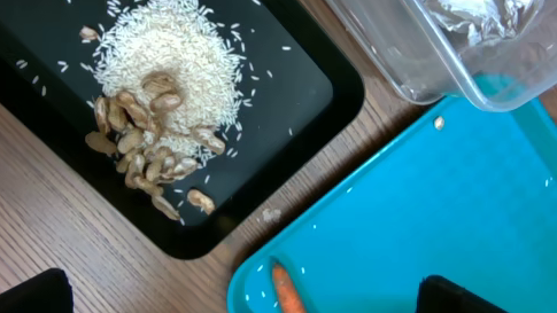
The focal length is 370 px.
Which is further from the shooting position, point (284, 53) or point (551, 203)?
point (551, 203)

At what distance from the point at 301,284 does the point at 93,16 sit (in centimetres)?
26.9

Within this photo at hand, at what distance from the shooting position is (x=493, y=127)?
0.319 m

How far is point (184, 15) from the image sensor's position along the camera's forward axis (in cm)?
26.6

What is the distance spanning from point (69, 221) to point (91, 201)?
0.025 meters

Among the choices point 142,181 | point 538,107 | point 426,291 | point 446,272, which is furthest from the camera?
point 446,272

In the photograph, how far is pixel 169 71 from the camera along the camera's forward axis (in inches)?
10.31

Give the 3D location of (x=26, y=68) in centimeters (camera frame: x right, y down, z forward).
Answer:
(-18.5, -6.5, 25.8)

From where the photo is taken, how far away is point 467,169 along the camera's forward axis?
32.3 centimetres

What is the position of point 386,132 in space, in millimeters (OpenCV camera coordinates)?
(87, -20, 311)

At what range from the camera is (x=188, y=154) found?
0.285 meters

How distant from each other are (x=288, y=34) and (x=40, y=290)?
244 millimetres

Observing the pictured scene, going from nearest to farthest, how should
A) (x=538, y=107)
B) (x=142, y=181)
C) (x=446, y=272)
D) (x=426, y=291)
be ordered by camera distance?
1. (x=426, y=291)
2. (x=142, y=181)
3. (x=538, y=107)
4. (x=446, y=272)

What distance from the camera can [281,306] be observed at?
309mm

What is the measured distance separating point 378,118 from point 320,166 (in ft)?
0.197

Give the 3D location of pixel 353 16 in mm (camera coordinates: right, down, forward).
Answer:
(54, -102, 278)

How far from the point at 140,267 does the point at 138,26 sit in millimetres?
193

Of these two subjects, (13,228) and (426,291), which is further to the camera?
(13,228)

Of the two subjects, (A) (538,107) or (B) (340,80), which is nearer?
(B) (340,80)

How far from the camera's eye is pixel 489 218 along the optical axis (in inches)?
13.20

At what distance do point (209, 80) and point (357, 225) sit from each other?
169 mm

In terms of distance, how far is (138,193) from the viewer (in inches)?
10.94

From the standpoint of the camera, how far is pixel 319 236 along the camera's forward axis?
31.6 cm
